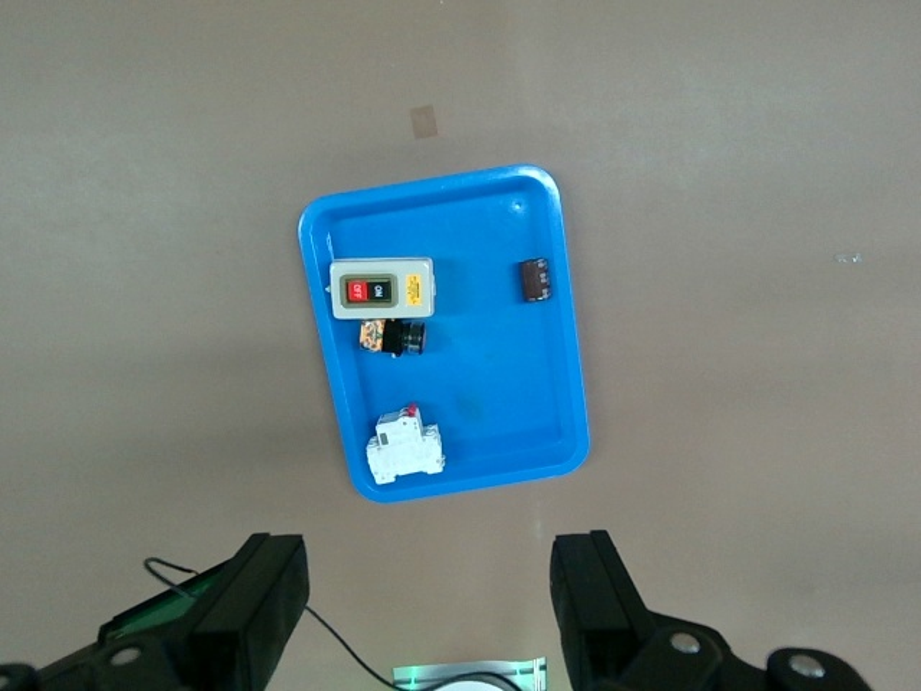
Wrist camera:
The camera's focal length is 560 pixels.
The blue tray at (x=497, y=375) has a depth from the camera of 0.618 m.
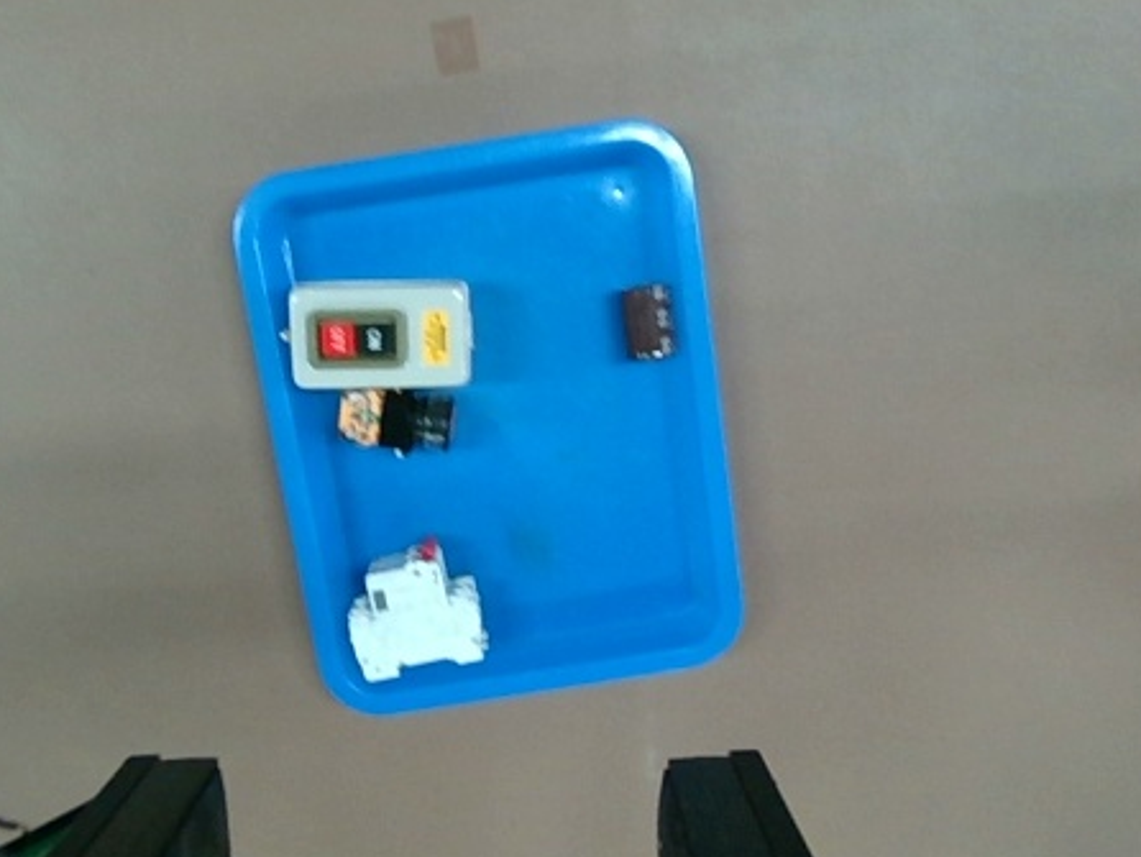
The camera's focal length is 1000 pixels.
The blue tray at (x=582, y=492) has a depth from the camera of 0.624 m.
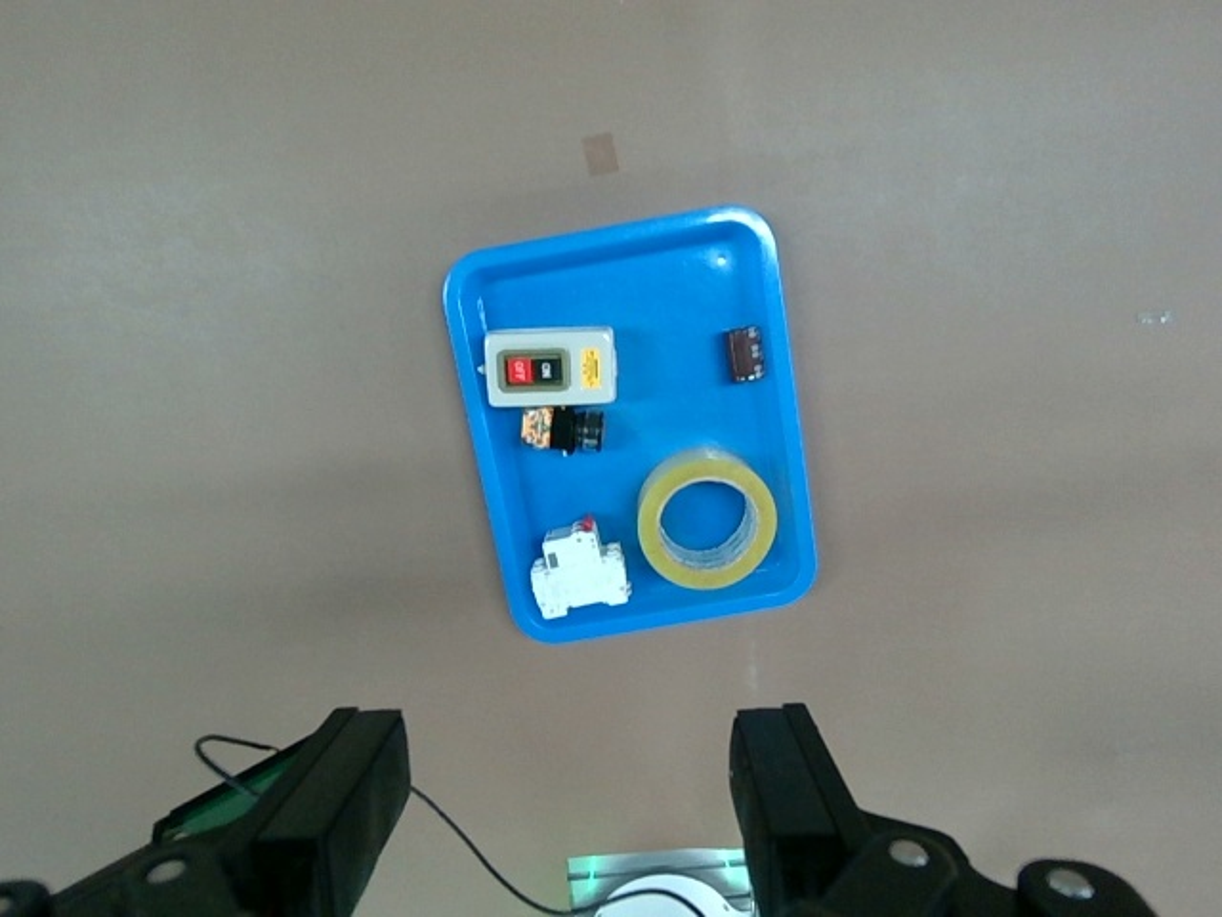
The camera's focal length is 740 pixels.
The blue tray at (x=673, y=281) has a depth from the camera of 0.603 m.
